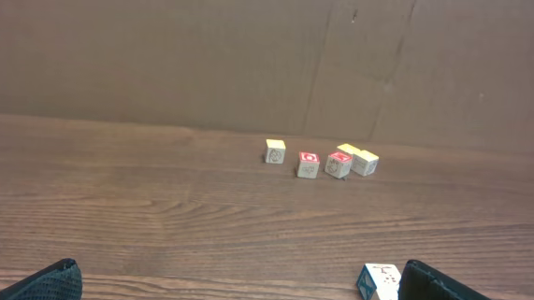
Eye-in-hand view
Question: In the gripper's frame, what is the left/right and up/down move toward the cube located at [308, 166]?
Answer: Right: 11.3 centimeters and down: 13.4 centimeters

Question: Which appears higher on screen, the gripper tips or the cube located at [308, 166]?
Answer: The cube located at [308, 166]

